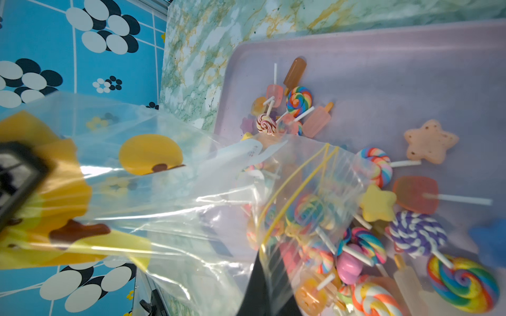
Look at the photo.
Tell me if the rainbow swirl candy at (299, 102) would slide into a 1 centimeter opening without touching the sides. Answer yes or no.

No

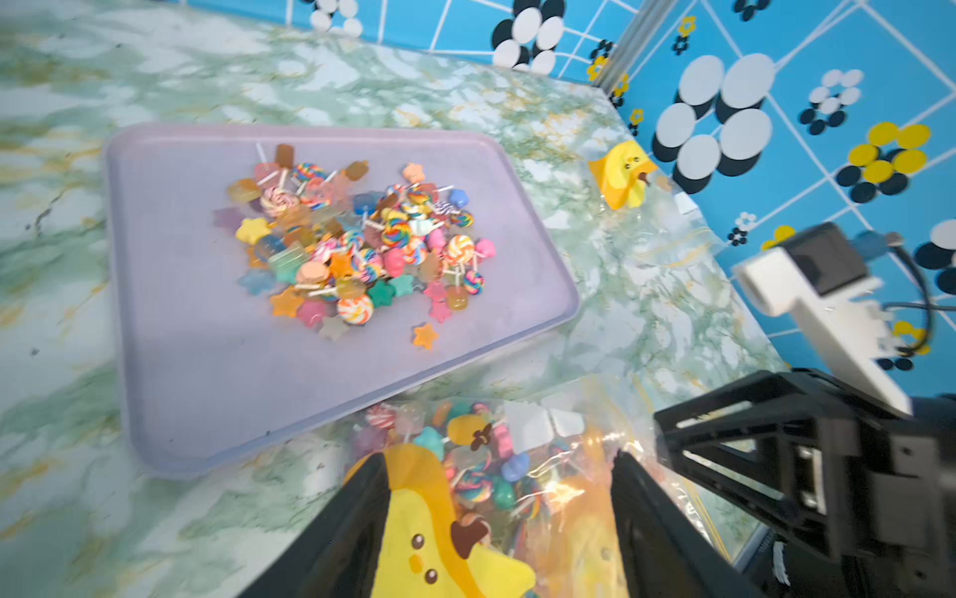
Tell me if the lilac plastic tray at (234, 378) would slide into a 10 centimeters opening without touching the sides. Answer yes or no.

No

